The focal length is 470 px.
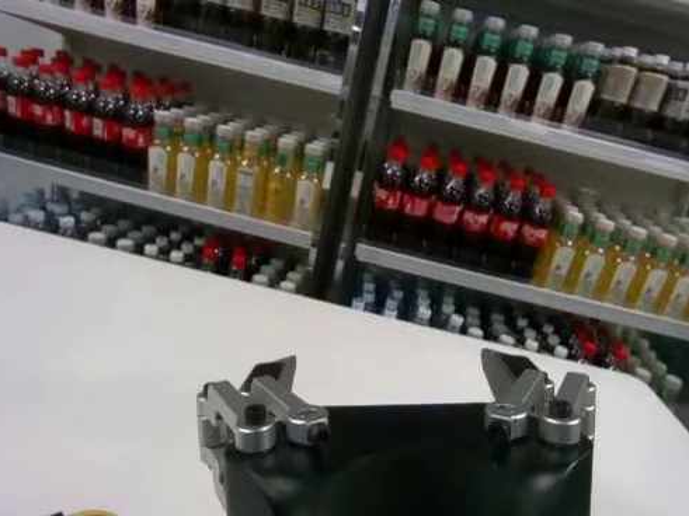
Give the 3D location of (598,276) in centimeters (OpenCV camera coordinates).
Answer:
(61.0, 4.5, 106.8)

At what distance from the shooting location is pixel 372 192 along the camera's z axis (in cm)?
109.9

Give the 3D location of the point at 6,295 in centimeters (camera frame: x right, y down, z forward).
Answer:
(-34.1, 3.8, 49.5)

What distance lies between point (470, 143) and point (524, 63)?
33.2 centimetres

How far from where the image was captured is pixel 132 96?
1131mm

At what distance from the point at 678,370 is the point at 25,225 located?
1762mm

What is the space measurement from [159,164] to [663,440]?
1.12m

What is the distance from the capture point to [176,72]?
1384 mm

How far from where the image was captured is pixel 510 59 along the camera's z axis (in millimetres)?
1004

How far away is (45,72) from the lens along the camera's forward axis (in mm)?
1151

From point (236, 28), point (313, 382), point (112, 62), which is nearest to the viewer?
point (313, 382)

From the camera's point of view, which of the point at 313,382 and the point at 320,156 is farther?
the point at 320,156

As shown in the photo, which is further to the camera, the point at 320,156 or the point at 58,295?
the point at 320,156

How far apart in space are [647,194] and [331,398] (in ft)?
4.24

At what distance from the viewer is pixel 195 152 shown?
113.9cm

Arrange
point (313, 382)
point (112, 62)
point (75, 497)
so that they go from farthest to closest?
point (112, 62) → point (313, 382) → point (75, 497)

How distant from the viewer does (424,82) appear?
104.0 cm

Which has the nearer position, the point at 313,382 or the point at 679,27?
the point at 313,382

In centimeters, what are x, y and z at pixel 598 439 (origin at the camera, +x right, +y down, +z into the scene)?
(25.9, 18.5, 45.0)

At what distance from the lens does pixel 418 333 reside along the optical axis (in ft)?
1.94

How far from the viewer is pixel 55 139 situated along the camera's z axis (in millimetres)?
1183

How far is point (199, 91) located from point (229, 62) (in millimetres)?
347

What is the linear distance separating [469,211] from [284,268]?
1.746 ft
